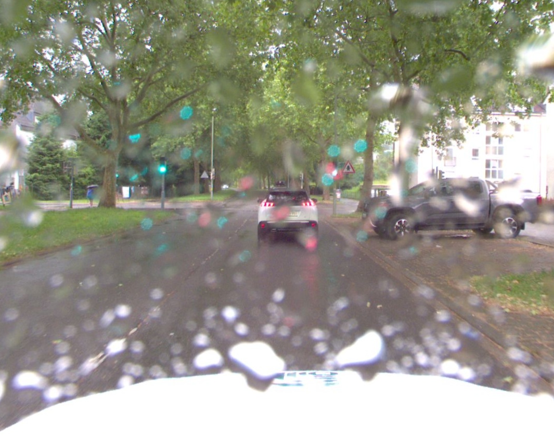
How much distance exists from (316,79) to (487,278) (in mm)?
24098

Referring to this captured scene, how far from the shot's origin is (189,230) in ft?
57.2

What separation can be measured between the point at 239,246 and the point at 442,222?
19.7 feet

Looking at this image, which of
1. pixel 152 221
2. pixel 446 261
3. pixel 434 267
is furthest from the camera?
pixel 152 221

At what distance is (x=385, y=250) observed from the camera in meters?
12.1

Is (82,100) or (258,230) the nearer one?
(258,230)

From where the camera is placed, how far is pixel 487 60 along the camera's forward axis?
11.7m

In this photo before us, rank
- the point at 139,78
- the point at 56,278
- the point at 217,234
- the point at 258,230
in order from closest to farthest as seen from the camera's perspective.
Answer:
the point at 56,278 < the point at 258,230 < the point at 217,234 < the point at 139,78

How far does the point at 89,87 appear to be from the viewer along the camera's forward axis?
99.6 ft

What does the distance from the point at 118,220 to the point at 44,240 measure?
7.09m

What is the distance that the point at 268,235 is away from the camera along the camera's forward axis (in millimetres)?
14039

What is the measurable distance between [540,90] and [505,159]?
37337 mm

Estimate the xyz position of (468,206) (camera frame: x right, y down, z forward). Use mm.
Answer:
(5652, -385, 14696)

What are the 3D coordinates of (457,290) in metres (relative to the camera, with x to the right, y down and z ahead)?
(2.64, 1.02, 7.40)

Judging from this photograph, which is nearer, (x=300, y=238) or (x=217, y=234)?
(x=300, y=238)

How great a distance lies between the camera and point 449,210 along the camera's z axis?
48.0 feet

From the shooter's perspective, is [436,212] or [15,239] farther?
[436,212]

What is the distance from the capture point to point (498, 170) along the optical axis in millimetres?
53466

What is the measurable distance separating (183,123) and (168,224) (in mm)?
37581

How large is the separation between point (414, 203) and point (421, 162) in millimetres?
39118

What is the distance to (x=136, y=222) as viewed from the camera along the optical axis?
64.6 feet

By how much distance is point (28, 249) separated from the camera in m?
11.4

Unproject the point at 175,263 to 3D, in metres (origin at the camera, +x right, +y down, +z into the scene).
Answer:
(-2.04, 0.88, 10.31)
